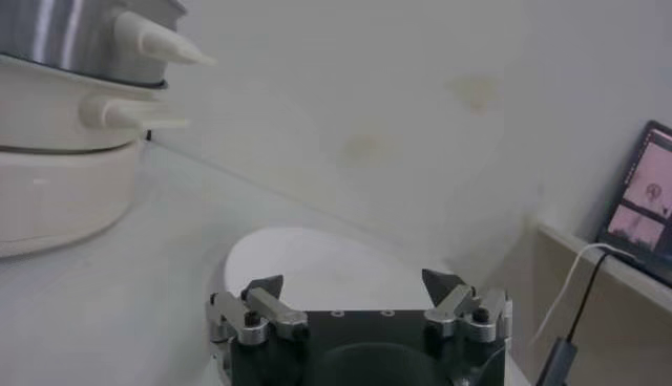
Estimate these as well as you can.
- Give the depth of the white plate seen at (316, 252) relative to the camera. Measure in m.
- I'd say 0.457 m.
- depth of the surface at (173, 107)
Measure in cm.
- The surface at (173, 107) sits about 60.6 cm away.
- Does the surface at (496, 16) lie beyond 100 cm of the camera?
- No.
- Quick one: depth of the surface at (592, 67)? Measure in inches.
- Roughly 24.5 in.
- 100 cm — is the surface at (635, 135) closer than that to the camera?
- Yes.
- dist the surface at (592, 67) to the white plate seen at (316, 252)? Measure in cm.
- The distance is about 60.4 cm.
